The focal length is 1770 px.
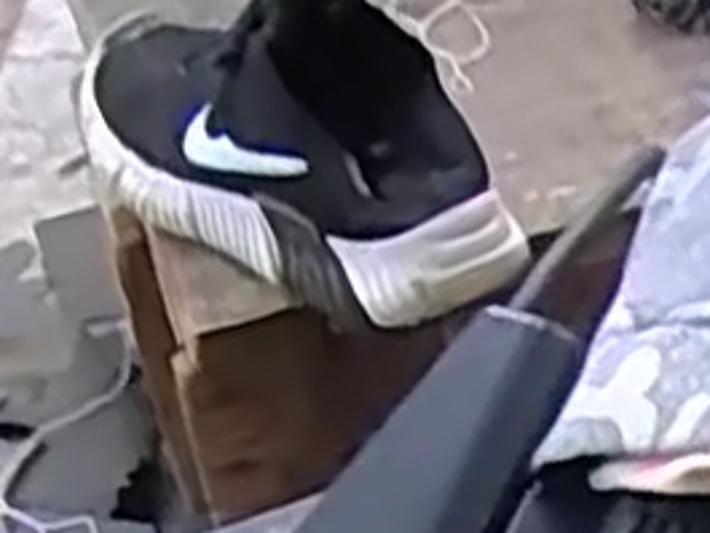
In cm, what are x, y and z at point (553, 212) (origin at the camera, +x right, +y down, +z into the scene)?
(8.6, -2.3, 76.4)

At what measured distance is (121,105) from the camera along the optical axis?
828mm

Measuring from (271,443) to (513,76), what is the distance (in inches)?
8.32

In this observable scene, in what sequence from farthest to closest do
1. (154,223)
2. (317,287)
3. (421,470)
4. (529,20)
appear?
(529,20) → (154,223) → (317,287) → (421,470)

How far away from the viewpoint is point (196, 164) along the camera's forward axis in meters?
0.748

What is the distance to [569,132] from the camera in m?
0.812

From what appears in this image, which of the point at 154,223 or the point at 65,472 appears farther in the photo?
the point at 65,472

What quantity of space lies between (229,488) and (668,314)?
564mm

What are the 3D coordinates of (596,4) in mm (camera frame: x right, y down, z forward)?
(120, -131, 882)

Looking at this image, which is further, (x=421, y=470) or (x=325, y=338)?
(x=325, y=338)

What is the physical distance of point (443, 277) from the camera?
69.2 cm

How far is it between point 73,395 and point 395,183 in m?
0.350

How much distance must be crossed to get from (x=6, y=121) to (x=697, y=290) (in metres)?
1.059

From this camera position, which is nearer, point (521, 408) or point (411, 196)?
point (521, 408)

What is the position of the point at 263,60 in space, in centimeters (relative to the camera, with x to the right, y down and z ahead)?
(-3.7, -8.3, 71.8)

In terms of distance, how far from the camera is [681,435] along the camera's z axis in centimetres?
23.2

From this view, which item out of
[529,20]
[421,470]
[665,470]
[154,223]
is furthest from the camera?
[529,20]

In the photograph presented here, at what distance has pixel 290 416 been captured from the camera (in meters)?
0.780

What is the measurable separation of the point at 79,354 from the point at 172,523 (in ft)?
0.554

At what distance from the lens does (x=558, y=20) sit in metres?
0.881

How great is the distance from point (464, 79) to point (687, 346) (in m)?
0.615

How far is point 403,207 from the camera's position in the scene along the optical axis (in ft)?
2.306

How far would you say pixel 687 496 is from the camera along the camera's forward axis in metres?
0.231
